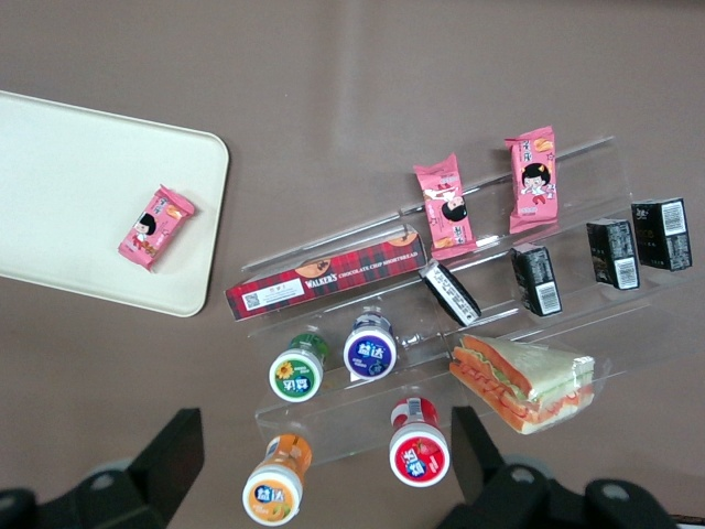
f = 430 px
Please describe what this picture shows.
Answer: The picture shows assorted packaged foods and small bottles arranged on and around a clear plastic stand, beside a white tray on a greyish-brown surface.
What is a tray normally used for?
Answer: Holding or carrying items
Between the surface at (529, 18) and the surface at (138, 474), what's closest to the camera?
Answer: surface at (138, 474)
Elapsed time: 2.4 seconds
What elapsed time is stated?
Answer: 2.4 seconds
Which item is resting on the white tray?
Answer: A small pink snack packet is resting on the white tray.
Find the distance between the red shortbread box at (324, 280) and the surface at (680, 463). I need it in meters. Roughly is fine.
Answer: 0.58
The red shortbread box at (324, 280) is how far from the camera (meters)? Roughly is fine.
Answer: 0.50
